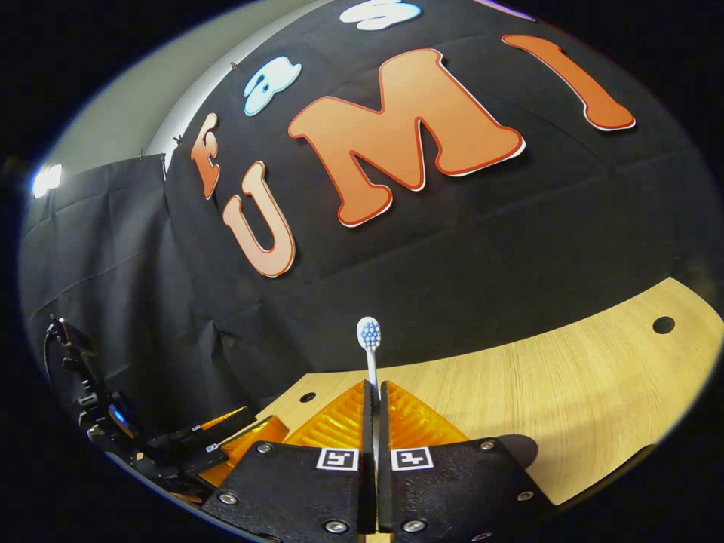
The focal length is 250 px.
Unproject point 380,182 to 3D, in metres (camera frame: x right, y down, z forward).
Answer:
(0.029, -0.164, 0.363)

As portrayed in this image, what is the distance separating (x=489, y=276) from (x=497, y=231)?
3.35 inches

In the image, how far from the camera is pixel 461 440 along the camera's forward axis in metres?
0.069

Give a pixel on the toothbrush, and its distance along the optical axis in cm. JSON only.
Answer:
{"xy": [369, 335], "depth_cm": 14.4}

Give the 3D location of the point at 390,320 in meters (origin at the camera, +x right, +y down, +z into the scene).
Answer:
(0.057, 0.112, 0.476)

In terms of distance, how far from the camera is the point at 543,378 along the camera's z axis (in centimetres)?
25.3

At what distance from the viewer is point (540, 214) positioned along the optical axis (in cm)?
27.3

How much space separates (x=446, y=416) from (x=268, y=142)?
0.679 metres

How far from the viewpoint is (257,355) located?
2.359ft

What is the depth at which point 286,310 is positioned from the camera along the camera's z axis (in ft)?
2.054

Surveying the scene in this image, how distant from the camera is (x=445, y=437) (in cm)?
7.3

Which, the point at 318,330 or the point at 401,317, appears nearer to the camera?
the point at 401,317

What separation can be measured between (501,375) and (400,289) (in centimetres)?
25.7

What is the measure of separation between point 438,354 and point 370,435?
0.430 metres

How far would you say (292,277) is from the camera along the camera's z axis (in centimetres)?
55.5

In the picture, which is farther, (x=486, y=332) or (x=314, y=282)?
(x=314, y=282)

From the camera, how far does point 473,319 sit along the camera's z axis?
0.397 meters

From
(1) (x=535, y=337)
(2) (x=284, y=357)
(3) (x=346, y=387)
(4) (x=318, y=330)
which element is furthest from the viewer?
(2) (x=284, y=357)
